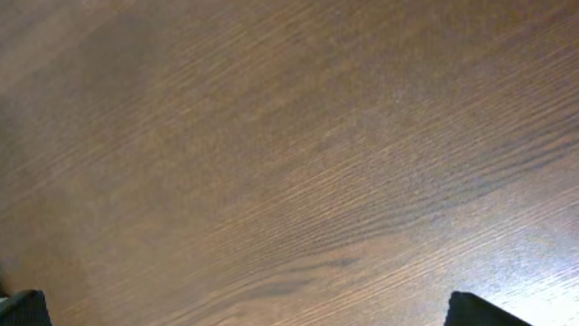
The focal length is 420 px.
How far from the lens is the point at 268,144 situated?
13.05 inches

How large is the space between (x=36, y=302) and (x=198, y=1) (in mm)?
302

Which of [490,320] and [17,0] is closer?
[490,320]

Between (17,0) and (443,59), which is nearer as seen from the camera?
(443,59)

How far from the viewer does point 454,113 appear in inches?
12.70

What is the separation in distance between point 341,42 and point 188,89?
0.421 feet

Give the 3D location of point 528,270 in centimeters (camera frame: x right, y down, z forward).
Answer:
(17.1, 7.8, 31.8)

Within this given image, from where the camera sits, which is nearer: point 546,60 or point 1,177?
point 546,60

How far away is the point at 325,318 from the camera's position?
0.327 meters

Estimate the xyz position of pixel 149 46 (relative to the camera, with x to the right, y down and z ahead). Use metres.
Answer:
(-0.119, -0.099, 0.339)

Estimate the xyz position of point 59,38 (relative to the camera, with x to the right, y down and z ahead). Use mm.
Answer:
(-204, -111, 344)

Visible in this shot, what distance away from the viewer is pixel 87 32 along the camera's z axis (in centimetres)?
34.3

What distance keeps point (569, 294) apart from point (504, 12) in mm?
209

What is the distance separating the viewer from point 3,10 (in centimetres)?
34.8

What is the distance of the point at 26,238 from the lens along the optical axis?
34.4 cm

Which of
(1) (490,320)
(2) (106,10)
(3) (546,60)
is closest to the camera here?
(1) (490,320)

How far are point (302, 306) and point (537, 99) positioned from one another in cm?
23.1

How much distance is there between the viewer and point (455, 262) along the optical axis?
321 mm

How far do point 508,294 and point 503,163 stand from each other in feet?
0.313

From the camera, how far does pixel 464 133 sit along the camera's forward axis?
322mm

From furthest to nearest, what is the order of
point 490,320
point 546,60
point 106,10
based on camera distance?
point 106,10
point 546,60
point 490,320

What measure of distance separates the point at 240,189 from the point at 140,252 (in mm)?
101

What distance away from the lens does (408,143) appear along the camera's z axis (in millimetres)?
325
